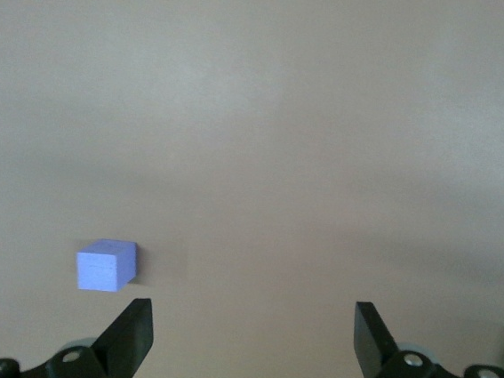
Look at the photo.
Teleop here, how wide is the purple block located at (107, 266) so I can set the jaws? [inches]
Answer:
3.5
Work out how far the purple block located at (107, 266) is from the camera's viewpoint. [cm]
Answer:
50.4
